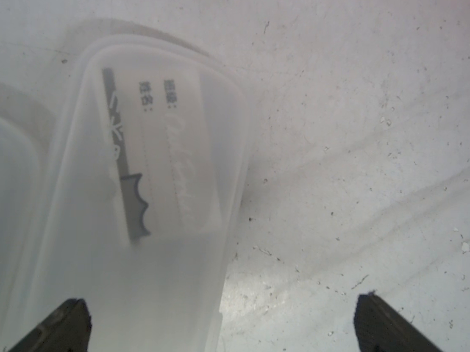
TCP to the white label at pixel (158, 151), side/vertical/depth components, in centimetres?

Roughly 2.2 cm left, 3.2 cm up and 4.4 cm forward.

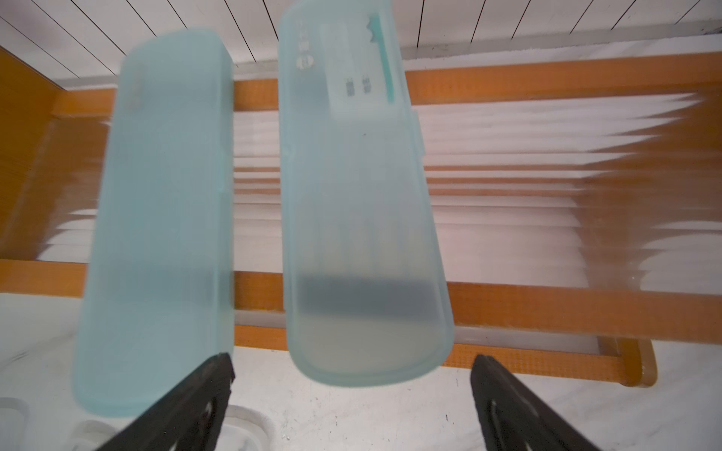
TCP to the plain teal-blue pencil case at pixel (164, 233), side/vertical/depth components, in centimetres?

Roughly 10.0 cm left, 2.5 cm up and 5.3 cm forward.

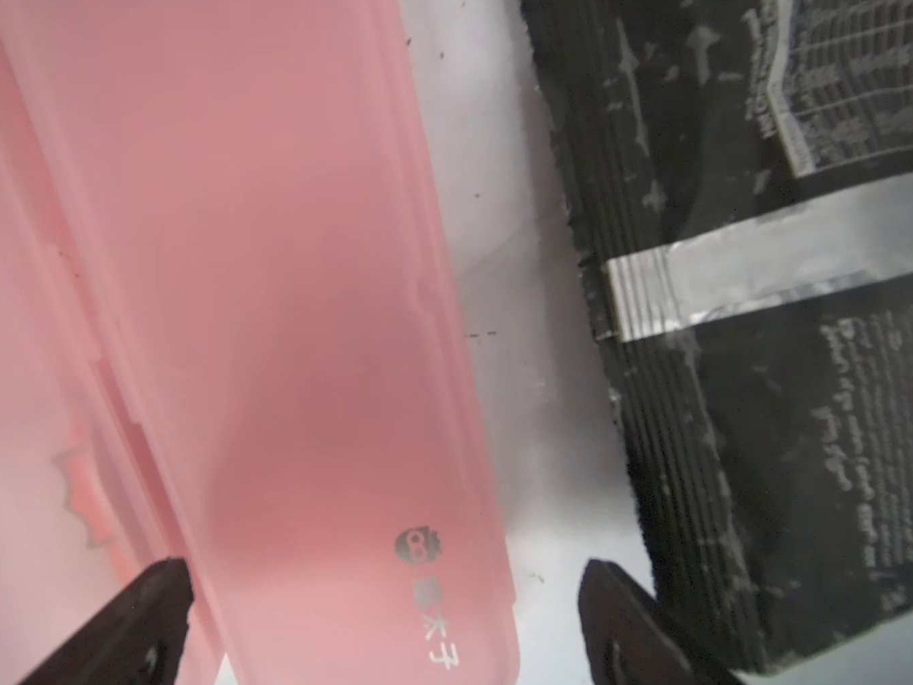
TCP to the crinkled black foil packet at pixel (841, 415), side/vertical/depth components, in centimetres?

Roughly 9.1 cm right, 3.2 cm up and 1.3 cm forward.

